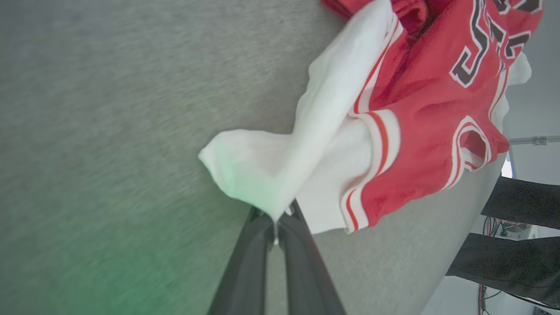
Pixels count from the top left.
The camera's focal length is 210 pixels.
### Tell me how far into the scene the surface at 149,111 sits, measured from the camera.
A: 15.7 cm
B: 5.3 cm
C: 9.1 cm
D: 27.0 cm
C

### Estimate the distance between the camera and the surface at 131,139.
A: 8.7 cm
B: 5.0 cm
A

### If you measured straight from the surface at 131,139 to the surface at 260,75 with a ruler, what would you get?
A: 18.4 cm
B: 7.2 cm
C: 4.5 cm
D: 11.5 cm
B

